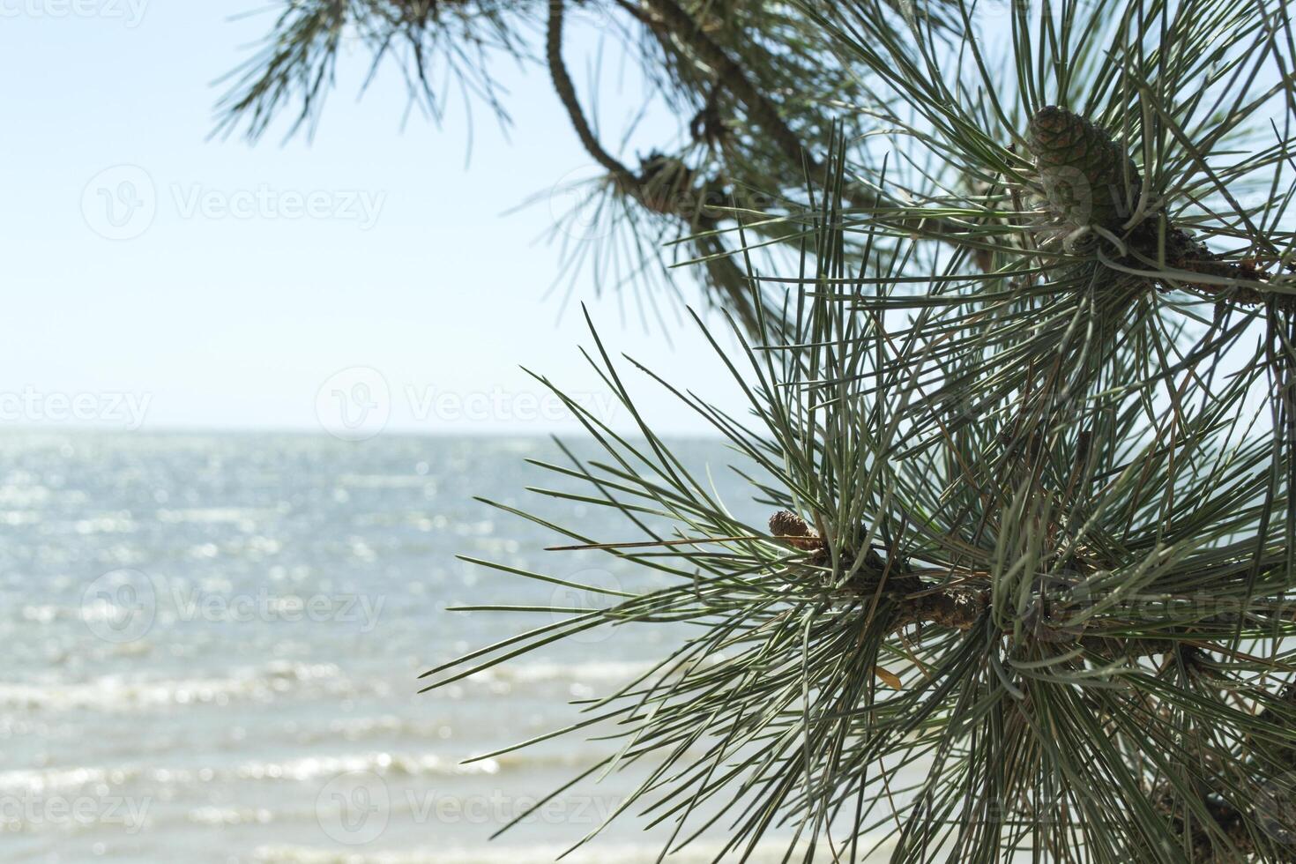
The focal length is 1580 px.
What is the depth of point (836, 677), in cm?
55.2
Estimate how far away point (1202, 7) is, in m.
0.536
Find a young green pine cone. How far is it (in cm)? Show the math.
Location: (1081, 168)
Endpoints: (1039, 112), (1121, 221)
Size in pixels = sqrt((1121 - 1039)^2 + (221 - 112)^2) = 136 px
True size ≈ 4.5 cm
Distance from the camera = focal length * true size / size in pixels = 1580 * 4.5 / 136 = 52.3 cm
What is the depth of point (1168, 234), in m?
0.523
